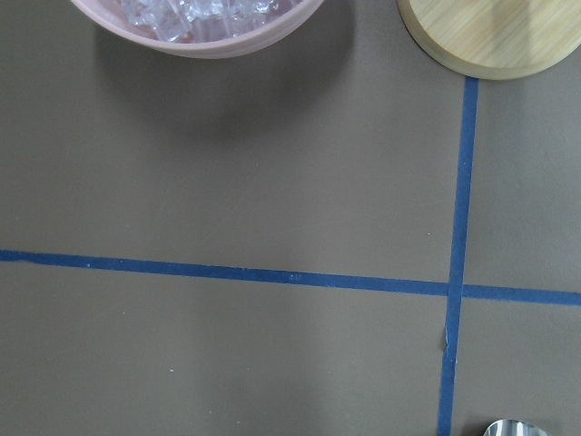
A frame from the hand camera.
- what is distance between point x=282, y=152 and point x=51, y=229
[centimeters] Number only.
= 19.9
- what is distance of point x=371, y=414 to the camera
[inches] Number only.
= 12.7
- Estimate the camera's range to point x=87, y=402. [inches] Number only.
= 13.5
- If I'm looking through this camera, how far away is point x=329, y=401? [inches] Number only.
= 12.8
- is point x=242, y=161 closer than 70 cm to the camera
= Yes
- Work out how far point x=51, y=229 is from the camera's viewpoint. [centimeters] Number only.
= 34.1
